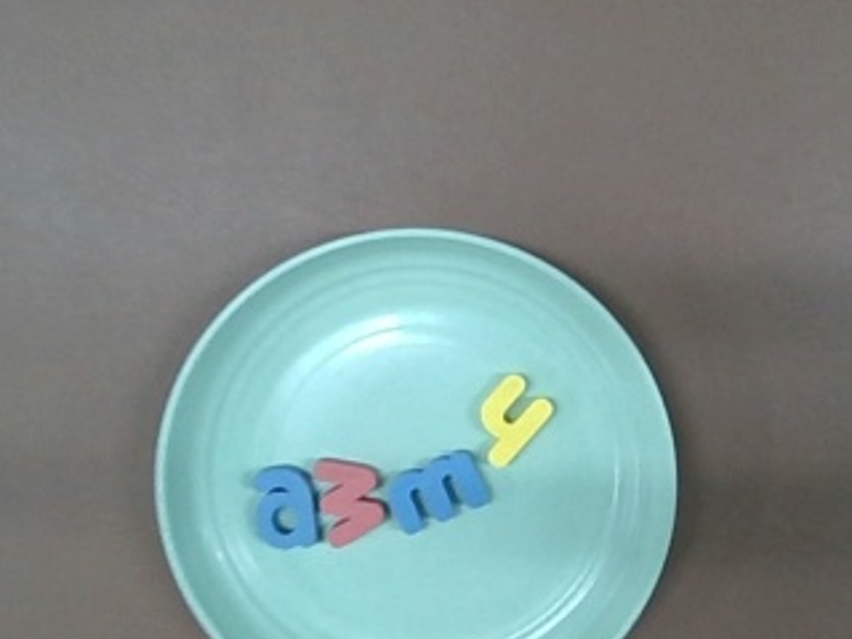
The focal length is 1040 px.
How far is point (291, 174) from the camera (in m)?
0.403
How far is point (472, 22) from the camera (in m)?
0.397
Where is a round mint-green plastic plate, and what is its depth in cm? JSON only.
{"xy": [368, 350], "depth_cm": 40.8}
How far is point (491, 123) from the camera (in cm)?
40.2
